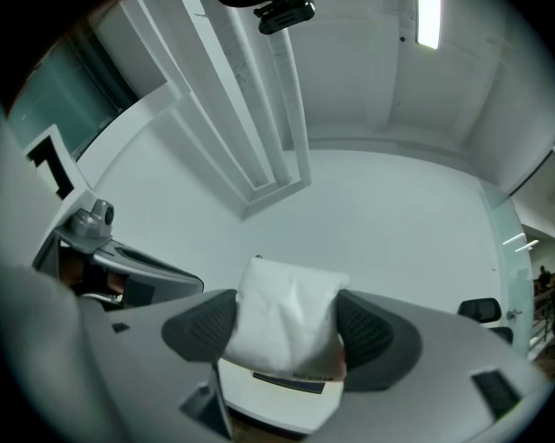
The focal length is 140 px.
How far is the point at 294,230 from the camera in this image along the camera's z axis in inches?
39.03

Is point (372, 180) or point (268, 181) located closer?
point (372, 180)

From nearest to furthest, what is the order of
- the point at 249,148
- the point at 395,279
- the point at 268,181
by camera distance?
the point at 395,279, the point at 249,148, the point at 268,181

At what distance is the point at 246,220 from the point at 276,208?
0.914ft

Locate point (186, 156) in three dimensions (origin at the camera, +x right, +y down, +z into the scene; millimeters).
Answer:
(-515, -368, 657)

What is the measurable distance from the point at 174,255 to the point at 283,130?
1803mm

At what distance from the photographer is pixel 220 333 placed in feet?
0.220

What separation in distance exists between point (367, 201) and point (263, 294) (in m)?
1.107

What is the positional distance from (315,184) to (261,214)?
1.729 ft

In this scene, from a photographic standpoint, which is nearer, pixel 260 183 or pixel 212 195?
pixel 212 195

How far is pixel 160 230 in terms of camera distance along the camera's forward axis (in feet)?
1.856

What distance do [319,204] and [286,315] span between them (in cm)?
102.6

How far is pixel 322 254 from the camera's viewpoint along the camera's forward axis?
854 mm

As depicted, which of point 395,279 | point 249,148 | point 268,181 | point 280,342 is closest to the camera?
point 280,342

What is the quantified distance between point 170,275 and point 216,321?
0.072 meters

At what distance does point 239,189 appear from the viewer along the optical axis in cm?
113.1

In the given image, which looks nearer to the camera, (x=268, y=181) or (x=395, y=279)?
(x=395, y=279)

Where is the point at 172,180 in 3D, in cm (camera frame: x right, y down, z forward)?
(-54.5, -21.3, 60.6)

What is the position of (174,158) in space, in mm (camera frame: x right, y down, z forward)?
(-543, -329, 595)

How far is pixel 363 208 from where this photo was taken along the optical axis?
0.910 m

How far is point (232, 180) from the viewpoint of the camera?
1.037 m

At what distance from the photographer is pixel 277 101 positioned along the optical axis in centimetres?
142.0

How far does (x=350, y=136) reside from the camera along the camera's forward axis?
152.9 cm
